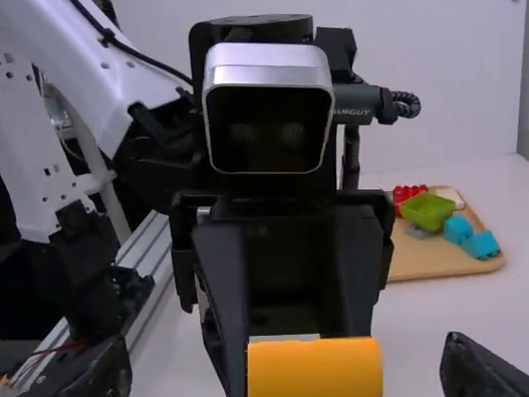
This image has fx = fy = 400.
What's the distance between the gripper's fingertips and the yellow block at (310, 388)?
About 1.0 centimeters
